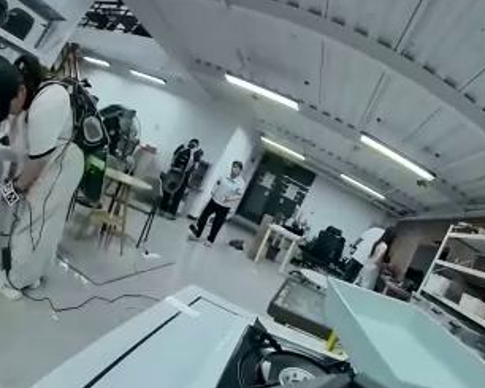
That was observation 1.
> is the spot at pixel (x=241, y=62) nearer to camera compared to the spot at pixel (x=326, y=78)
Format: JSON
{"answer": false}
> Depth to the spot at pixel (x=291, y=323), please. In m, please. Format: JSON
{"answer_m": 1.06}
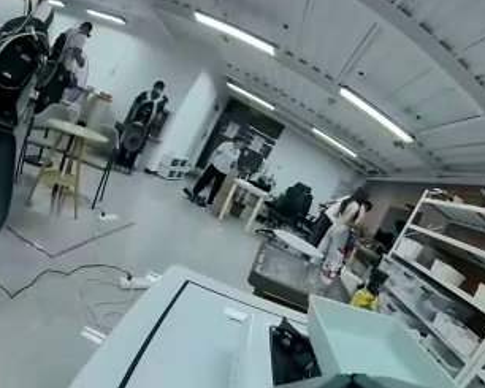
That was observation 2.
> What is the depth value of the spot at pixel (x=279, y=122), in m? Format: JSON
{"answer_m": 5.52}
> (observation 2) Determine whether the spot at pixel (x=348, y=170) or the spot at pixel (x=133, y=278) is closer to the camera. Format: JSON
{"answer": "spot at pixel (x=133, y=278)"}
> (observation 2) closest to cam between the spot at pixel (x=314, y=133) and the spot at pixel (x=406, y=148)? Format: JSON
{"answer": "spot at pixel (x=406, y=148)"}
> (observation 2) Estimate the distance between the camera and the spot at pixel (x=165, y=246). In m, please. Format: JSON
{"answer_m": 2.61}
